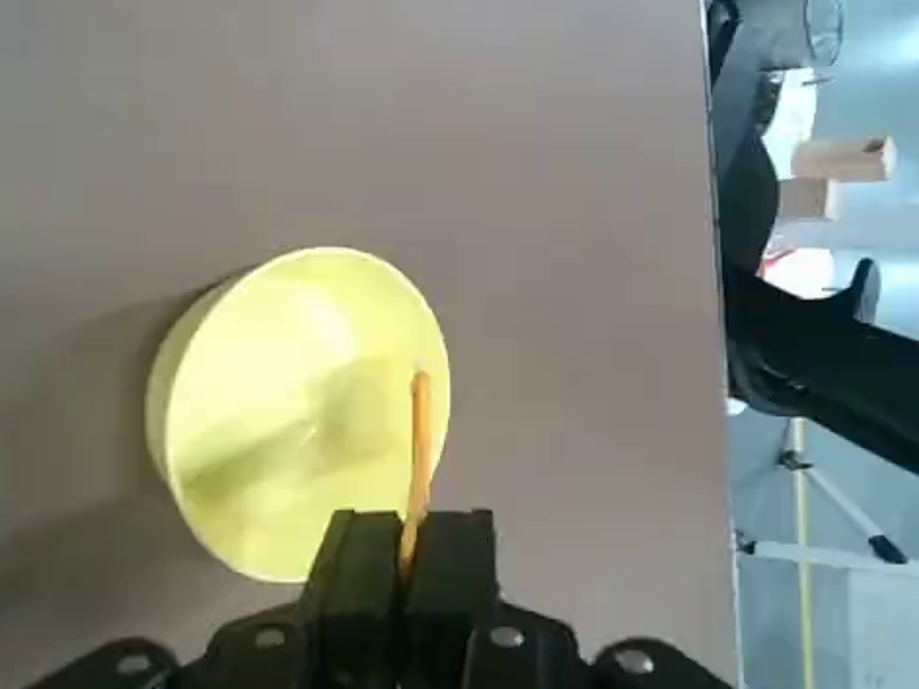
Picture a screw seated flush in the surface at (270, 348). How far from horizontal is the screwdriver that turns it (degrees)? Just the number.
88
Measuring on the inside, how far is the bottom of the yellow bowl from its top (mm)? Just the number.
44
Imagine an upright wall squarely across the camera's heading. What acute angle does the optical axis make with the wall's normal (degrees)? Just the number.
45
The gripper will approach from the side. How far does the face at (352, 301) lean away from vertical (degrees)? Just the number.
14
